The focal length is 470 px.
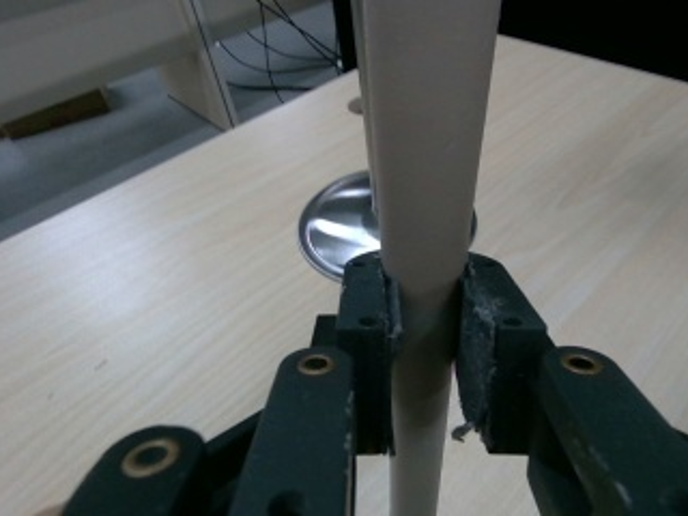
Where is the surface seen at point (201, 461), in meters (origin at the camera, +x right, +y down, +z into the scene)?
(-0.018, 0.026, 0.060)

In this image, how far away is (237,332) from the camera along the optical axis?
12.84 inches

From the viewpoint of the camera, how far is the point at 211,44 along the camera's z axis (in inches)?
58.94

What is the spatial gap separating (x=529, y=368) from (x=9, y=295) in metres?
0.42

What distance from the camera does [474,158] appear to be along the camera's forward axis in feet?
0.24

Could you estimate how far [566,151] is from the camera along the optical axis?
1.397 feet

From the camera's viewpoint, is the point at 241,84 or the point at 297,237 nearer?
the point at 297,237

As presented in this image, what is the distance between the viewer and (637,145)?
0.42 meters

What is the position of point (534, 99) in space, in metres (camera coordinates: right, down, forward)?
(0.211, -0.175, 0.500)

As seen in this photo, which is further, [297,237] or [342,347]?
[297,237]

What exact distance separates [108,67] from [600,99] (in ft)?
4.46

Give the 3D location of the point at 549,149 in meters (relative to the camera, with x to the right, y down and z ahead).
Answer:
(0.197, -0.104, 0.431)

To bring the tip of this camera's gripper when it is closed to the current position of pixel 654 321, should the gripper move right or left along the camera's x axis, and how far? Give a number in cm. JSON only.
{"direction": "right", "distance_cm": 18.3}

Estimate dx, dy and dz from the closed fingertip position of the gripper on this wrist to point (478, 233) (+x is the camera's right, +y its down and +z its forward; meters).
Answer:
(0.088, -0.027, 0.252)

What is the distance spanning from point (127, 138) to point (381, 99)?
1901 millimetres

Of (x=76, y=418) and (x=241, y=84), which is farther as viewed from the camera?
(x=241, y=84)

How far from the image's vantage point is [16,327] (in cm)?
35.7

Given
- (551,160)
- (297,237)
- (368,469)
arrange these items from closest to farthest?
(368,469) < (297,237) < (551,160)

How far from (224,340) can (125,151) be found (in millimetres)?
1584

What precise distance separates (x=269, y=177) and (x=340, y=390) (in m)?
0.41

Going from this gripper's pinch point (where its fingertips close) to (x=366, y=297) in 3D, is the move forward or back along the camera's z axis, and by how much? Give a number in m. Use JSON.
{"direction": "back", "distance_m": 0.031}

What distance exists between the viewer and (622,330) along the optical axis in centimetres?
28.4

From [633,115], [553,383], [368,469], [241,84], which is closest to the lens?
[553,383]

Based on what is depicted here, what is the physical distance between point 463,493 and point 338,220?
226mm

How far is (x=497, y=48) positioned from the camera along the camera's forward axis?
603 millimetres

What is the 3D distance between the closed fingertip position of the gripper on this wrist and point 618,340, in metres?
0.23

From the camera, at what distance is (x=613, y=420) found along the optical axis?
0.179 feet
